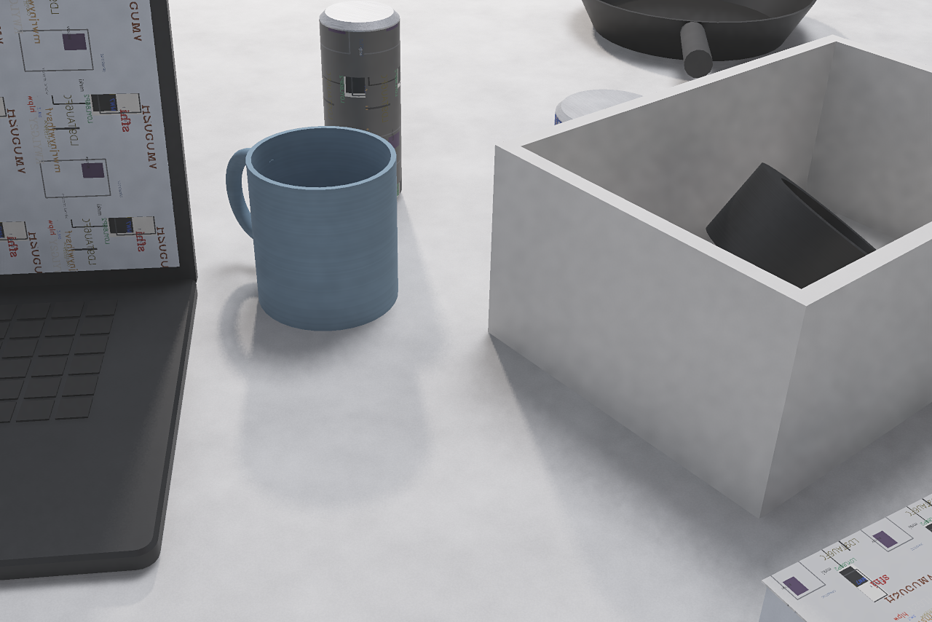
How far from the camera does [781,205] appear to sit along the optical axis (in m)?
0.59

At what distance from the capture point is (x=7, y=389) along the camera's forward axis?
0.58m

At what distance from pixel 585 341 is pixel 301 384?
15.7cm

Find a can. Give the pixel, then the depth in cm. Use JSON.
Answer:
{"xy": [362, 71], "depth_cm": 72.6}

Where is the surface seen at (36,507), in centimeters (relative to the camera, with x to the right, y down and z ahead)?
(-19.6, 8.9, 50.8)

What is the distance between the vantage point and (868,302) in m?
0.50

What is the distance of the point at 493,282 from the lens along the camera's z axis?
63.6 centimetres

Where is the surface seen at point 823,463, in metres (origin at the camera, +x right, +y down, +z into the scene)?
(0.176, 0.075, 0.549)

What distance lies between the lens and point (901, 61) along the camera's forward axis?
71.3 centimetres

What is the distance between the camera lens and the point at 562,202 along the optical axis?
56.5 cm

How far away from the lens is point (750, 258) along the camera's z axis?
0.60m

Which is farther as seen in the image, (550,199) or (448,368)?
(448,368)

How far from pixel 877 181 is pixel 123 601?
0.55 m

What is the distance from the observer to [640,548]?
0.51 m

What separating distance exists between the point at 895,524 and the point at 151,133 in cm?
44.2

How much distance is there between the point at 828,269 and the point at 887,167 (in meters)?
0.20

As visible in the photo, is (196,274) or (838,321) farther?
(196,274)

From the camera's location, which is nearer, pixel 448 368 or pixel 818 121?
pixel 448 368
